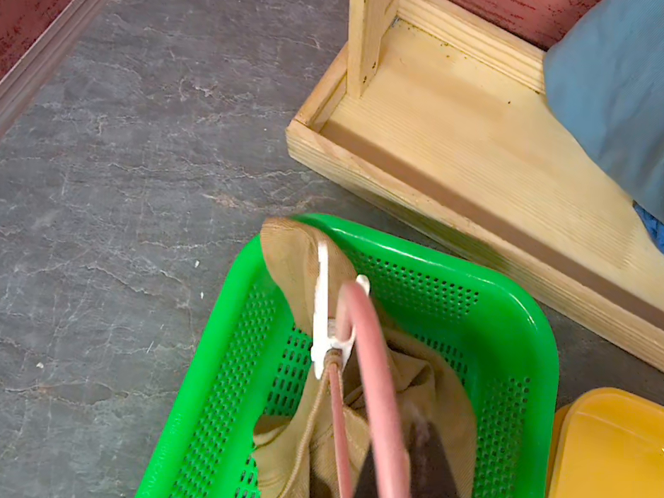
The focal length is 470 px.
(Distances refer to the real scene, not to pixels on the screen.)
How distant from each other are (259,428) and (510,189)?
0.330m

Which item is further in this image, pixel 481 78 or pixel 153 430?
pixel 481 78

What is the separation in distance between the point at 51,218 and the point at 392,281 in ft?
1.095

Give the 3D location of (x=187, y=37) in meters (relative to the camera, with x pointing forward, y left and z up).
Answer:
(0.563, 0.165, 0.235)

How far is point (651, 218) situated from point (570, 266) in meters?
0.107

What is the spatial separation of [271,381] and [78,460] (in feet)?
0.521

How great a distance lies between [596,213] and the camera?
496 mm

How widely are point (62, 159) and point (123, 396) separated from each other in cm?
23.1

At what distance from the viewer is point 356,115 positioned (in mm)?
528

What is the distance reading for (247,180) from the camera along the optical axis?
1.691ft

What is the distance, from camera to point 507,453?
378 millimetres

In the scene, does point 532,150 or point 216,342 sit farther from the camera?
point 532,150

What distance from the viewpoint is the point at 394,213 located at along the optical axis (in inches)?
19.40

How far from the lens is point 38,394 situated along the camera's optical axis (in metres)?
0.465

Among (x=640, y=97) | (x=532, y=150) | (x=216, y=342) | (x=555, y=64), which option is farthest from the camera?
(x=532, y=150)

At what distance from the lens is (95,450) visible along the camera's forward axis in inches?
17.87

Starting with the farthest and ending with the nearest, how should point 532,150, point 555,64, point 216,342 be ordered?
point 532,150 > point 555,64 > point 216,342

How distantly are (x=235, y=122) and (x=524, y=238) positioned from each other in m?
0.336

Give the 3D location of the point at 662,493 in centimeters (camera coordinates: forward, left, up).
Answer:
(42.8, -30.5, -20.9)

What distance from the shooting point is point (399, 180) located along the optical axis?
0.457 metres

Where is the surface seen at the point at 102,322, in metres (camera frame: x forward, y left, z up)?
(0.480, 0.200, -0.057)

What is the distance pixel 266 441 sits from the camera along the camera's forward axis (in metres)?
0.398

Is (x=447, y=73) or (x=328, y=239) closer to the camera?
(x=328, y=239)
